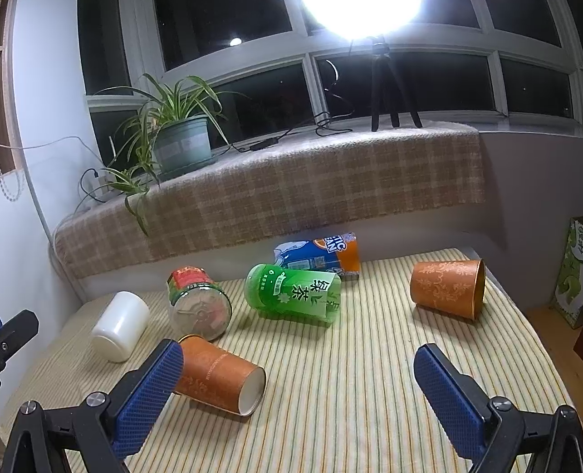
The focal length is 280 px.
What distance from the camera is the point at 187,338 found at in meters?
0.266

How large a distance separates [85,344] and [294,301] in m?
0.414

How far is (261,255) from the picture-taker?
49.5 cm

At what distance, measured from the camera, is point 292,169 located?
428 millimetres

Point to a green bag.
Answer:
(582,272)

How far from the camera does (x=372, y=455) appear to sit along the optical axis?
0.170m

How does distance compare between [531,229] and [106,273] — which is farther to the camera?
[106,273]

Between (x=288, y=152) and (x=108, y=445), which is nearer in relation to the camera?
(x=108, y=445)

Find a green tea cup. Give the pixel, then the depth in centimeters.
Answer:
[294,293], 33.6 centimeters

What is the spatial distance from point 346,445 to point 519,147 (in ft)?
1.774

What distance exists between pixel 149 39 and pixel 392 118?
117.6cm

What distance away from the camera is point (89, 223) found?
0.495 meters

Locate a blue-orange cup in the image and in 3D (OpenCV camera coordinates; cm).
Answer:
[321, 253], at (4.3, 2.5, 40.2)

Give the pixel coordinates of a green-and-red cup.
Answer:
(199,307)

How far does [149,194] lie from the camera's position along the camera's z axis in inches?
18.26

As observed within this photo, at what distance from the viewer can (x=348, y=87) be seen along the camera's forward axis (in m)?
1.054

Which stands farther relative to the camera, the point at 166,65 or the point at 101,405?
the point at 166,65

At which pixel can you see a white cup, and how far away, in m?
[121, 325], 0.344 m

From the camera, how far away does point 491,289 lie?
305 millimetres

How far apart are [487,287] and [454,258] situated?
3.61 inches

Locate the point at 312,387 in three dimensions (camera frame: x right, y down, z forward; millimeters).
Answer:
(21, 153, 255)

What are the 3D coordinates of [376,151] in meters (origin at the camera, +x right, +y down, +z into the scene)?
(0.130, -0.134, 0.405)
